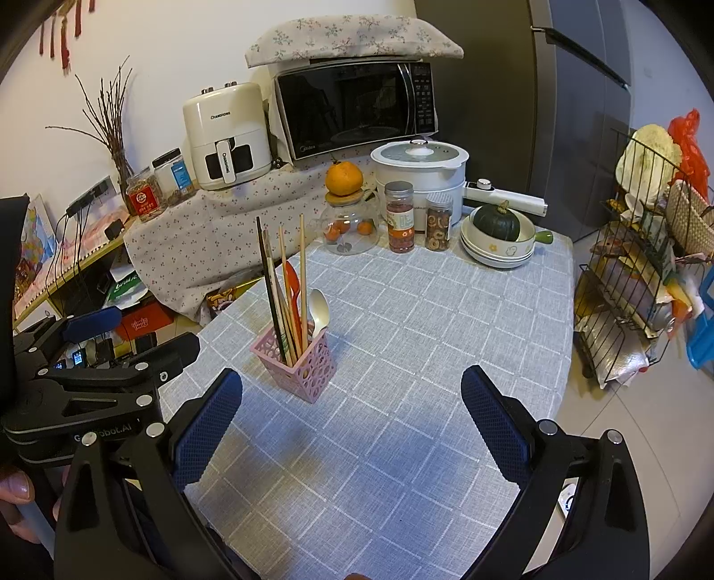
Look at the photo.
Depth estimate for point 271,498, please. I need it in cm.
27.0 centimeters.
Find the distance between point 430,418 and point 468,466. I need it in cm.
8.6 centimeters.
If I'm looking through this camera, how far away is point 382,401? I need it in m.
0.359 meters.
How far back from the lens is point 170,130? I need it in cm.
66.7 centimeters.
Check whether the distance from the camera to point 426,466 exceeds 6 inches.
Yes.
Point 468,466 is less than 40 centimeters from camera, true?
Yes.
